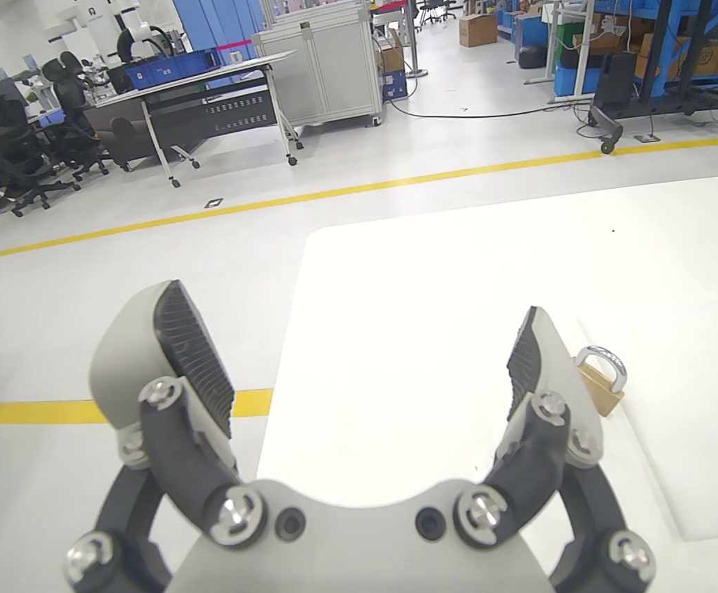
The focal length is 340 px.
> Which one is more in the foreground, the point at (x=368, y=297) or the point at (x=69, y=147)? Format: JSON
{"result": "point at (x=368, y=297)"}
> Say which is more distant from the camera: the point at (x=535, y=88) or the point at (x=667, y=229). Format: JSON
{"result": "point at (x=535, y=88)"}
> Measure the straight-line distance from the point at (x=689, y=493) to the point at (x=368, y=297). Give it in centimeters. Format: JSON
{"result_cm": 32.4}
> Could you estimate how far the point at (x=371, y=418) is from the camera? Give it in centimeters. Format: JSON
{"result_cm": 29.9}
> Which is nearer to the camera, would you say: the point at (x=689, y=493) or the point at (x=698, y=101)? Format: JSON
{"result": "point at (x=689, y=493)"}
